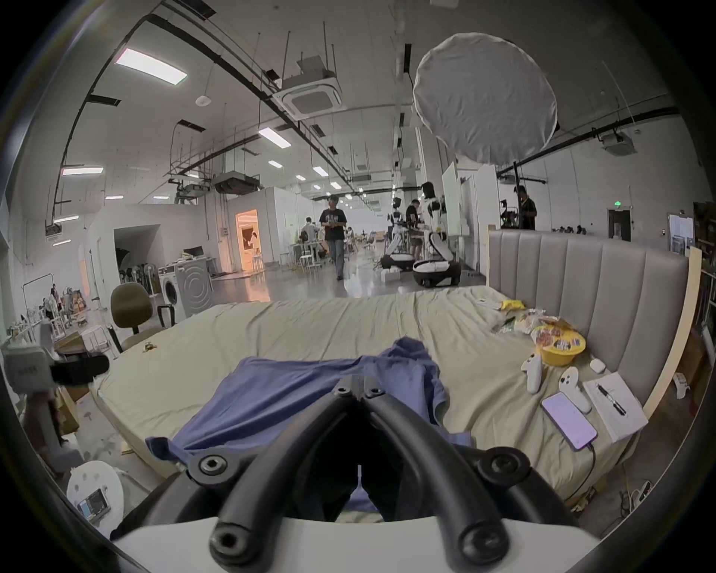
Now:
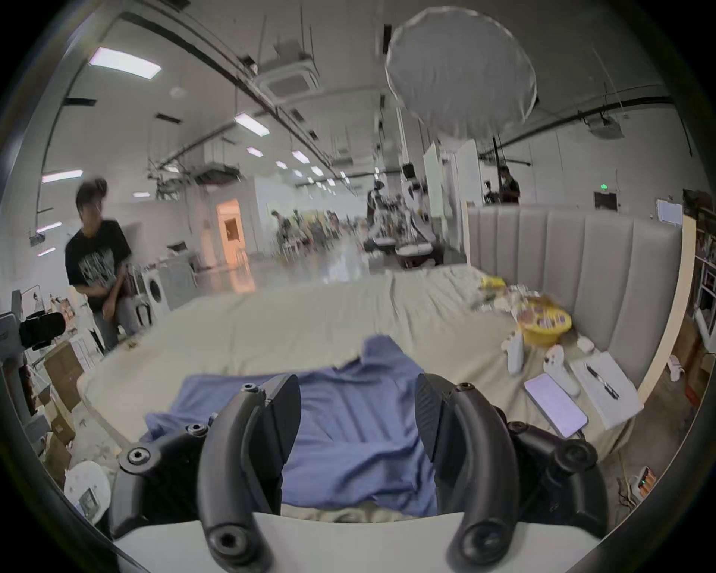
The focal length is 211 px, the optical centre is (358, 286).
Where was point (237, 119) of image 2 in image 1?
[261, 132]
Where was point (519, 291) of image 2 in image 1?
[537, 314]
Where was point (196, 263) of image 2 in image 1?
[212, 268]
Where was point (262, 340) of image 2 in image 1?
[289, 352]
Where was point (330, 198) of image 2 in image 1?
[347, 212]
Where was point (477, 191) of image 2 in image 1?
[496, 211]
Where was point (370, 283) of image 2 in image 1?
[393, 301]
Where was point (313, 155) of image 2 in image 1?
[332, 169]
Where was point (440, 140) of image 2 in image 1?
[458, 158]
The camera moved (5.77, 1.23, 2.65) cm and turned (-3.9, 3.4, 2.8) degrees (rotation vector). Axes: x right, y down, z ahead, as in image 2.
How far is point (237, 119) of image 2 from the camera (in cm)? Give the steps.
Match in image 1: (261, 132)
Lens distortion: too large to triangulate
Depth by eye ≈ 298.9 cm
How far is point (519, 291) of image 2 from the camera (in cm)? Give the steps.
Match in image 1: (537, 314)
Lens distortion: too large to triangulate
Depth by eye ≈ 62.0 cm
